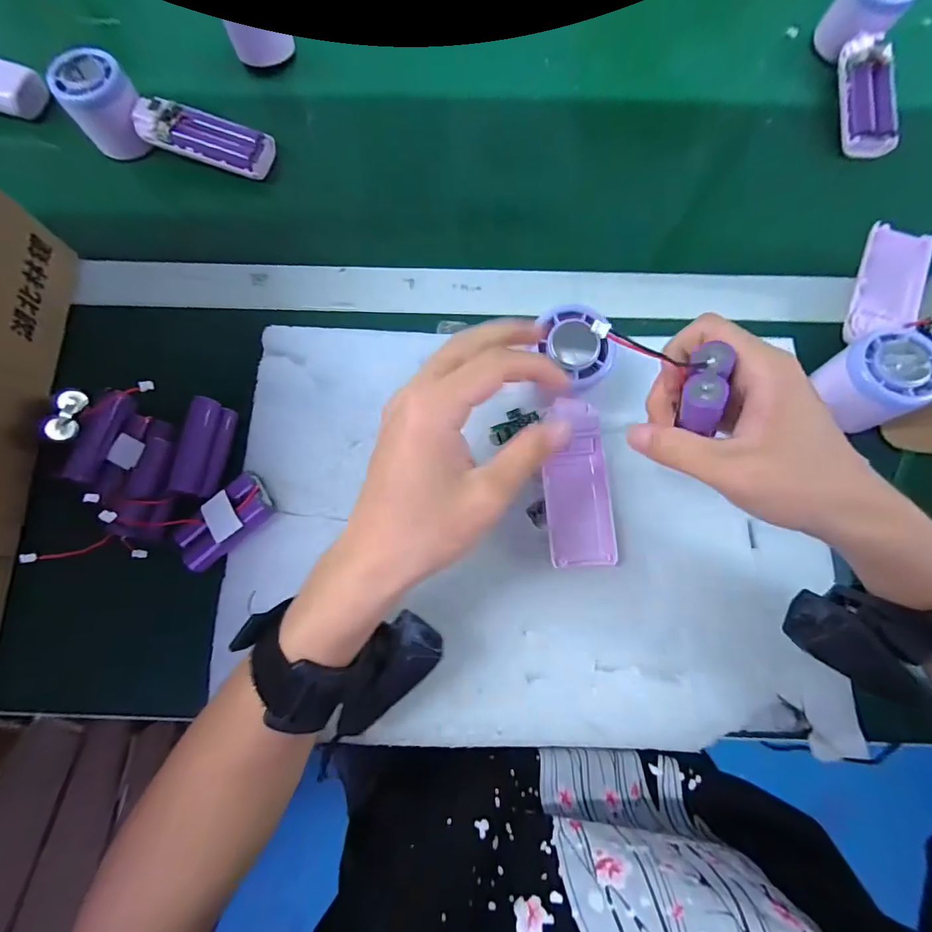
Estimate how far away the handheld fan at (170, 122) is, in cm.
38.7
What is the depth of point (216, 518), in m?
0.287
